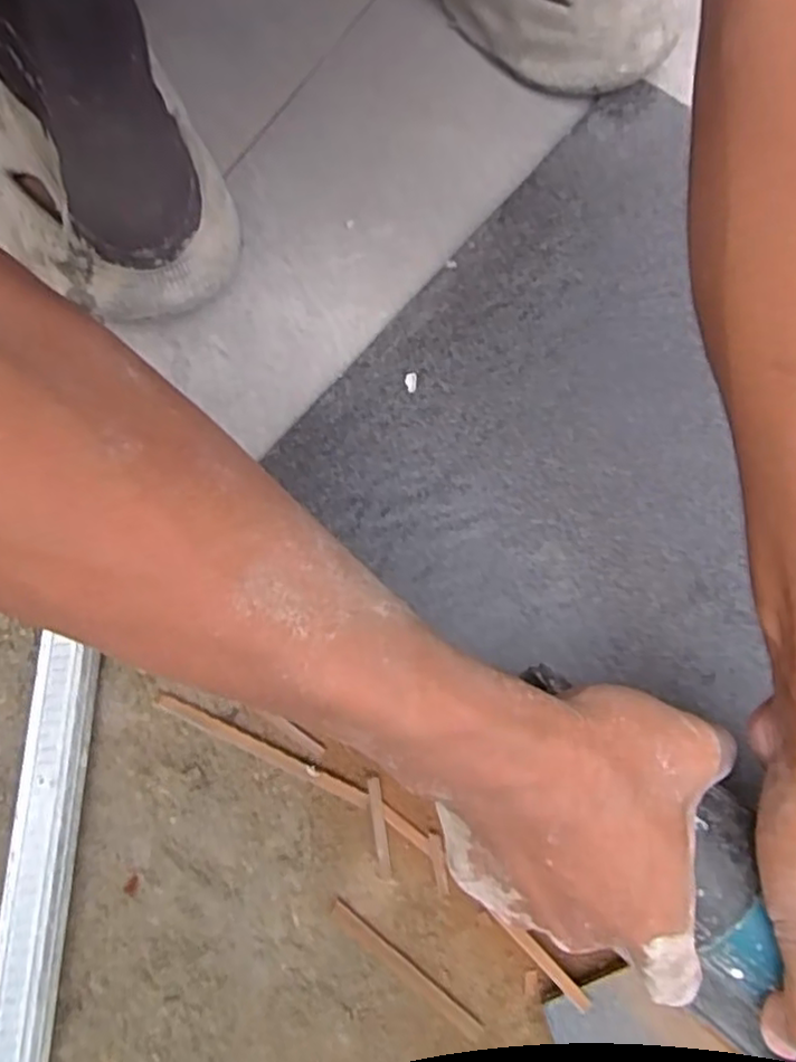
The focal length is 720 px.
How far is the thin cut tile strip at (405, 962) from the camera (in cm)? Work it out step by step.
Edges: (333, 905), (481, 1035)
True size ~ 10.3 cm
Apparent size = sqrt((481 - 333)**2 + (1035 - 905)**2) = 197 px
Depth = focal length * true size / apparent size = 720 * 10.3 / 197 = 37.6 cm
